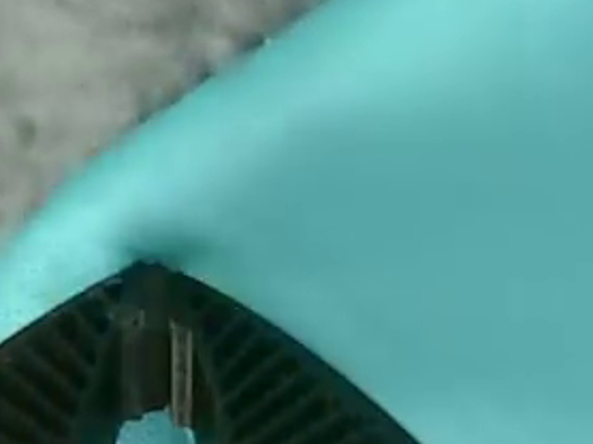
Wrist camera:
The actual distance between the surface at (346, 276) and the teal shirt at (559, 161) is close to 3 cm.
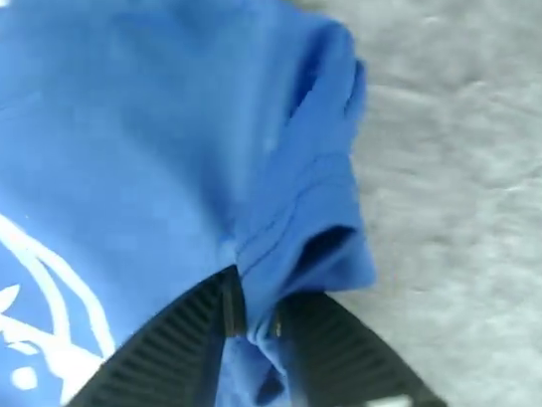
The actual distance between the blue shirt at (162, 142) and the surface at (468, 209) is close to 10 cm.
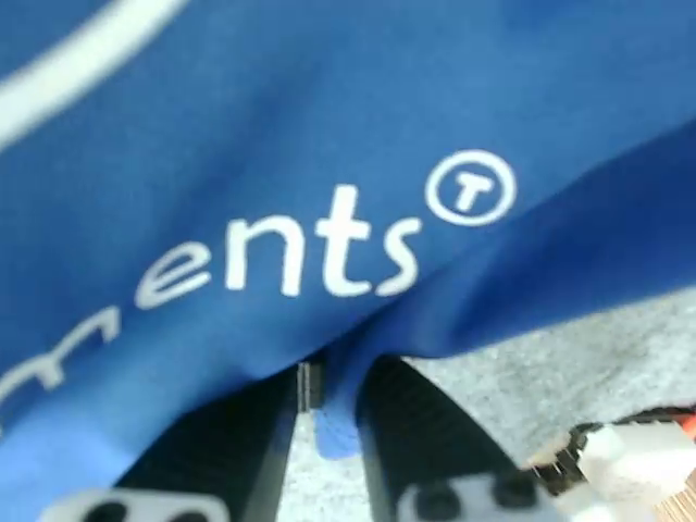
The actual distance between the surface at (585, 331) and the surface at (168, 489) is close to 11 cm.
